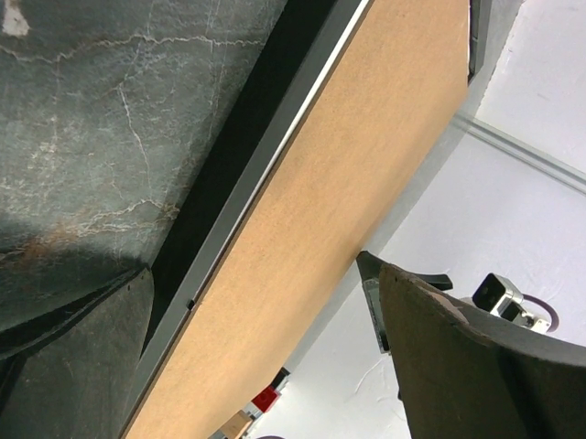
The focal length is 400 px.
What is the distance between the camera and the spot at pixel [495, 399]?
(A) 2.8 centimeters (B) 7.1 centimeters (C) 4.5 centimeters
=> B
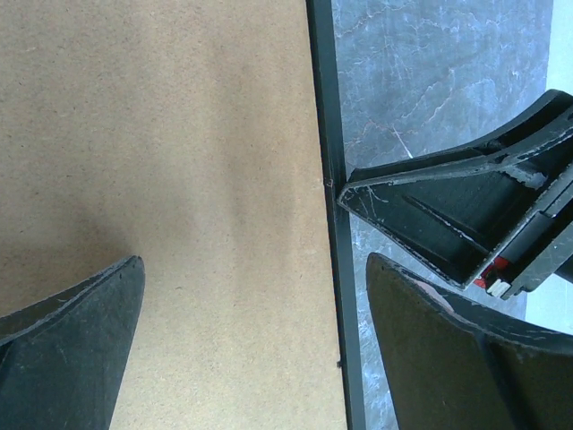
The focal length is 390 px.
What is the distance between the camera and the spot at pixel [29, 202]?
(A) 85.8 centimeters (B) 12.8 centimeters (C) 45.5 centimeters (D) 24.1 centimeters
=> B
